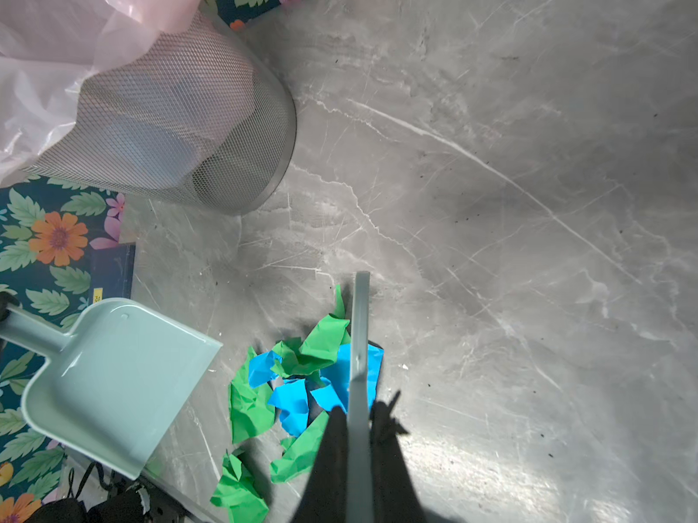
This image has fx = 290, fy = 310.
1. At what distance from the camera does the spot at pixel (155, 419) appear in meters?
0.278 m
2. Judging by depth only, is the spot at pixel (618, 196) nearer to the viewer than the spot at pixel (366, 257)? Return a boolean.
True
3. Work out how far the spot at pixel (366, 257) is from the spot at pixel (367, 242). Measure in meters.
0.016 m
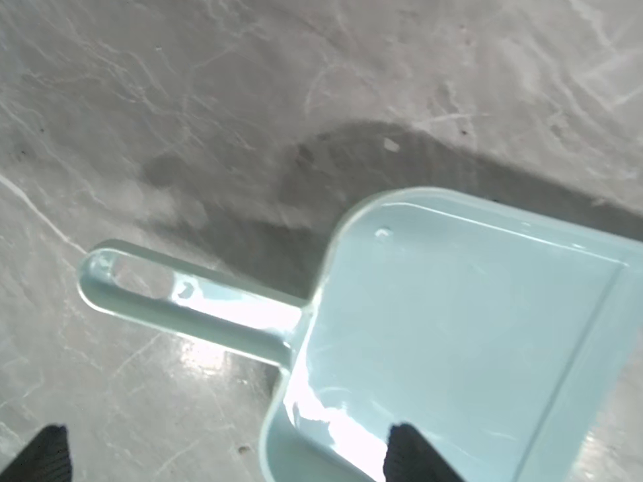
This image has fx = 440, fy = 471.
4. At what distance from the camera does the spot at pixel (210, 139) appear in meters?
0.161 m
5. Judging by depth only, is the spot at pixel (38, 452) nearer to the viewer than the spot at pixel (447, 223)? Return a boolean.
True
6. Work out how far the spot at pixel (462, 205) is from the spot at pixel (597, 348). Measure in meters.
0.067 m
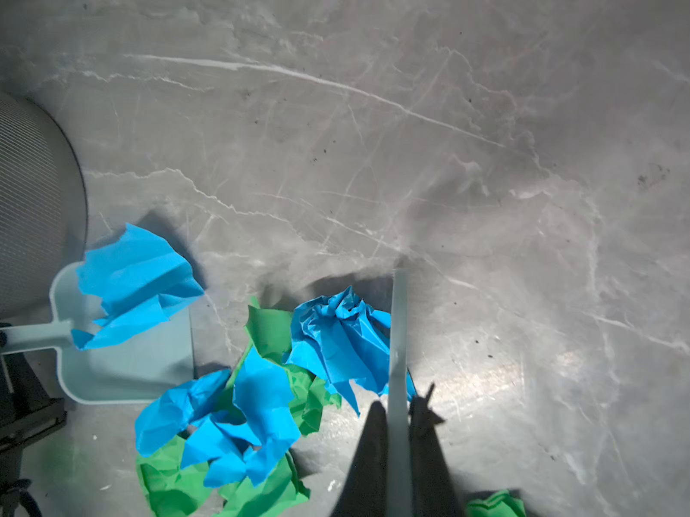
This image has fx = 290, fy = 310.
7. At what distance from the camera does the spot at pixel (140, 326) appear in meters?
0.283 m
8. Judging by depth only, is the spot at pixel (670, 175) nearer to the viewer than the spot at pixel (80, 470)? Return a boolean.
True
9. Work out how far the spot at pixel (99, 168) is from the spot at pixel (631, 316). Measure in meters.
0.464 m
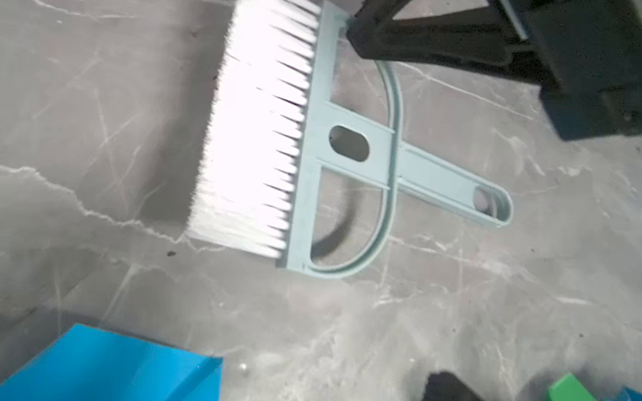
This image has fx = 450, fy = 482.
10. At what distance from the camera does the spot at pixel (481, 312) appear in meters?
0.239 m
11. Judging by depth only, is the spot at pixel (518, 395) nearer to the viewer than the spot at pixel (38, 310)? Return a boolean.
False
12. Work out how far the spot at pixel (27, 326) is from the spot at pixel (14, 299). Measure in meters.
0.009 m
